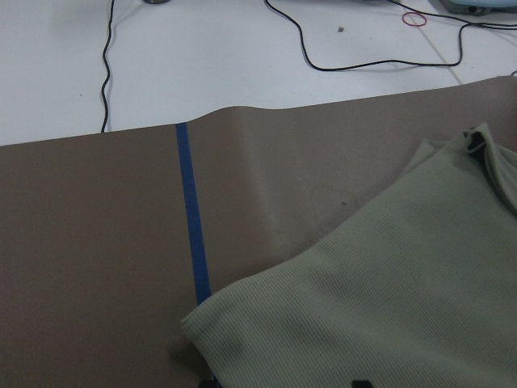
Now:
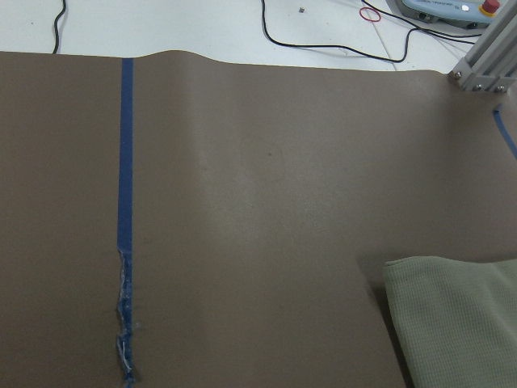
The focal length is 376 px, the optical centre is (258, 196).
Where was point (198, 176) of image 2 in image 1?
[272, 242]
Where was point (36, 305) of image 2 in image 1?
out of view
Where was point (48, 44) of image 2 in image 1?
[98, 116]
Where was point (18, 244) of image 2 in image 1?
[102, 347]
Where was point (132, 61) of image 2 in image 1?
[185, 125]
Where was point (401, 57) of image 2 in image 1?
[457, 60]
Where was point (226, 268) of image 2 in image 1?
[321, 348]
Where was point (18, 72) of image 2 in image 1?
[79, 157]
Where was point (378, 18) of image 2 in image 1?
[424, 21]
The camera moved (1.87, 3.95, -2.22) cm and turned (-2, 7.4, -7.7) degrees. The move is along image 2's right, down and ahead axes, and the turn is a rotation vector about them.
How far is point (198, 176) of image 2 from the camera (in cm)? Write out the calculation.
In image 1: (272, 242)
Lens distortion: small
With the camera's turn undone = (272, 242) rotated by (2, -7.4, 7.7) degrees = (218, 227)
Disparity in y = 227 - 176 = 51 px
Pixels from centre = 227 - 196 = 31 px
Depth = (focal length × move down - pixels from centre × move ahead) / disparity = (376 × 3.95 - 31 × (-2.22)) / 51 = (1485.2 - (-68.82)) / 51 = 1554.02 / 51 = 30.5 cm
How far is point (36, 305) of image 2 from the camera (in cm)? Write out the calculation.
In image 1: out of view, so can't triangulate
Estimated depth ≈ 23.2 cm
